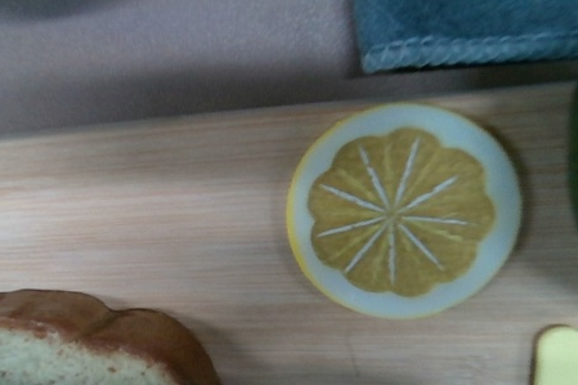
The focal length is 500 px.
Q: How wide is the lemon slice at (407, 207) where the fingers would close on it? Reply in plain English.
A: The width across the lemon slice at (407, 207) works out to 5.8 centimeters.
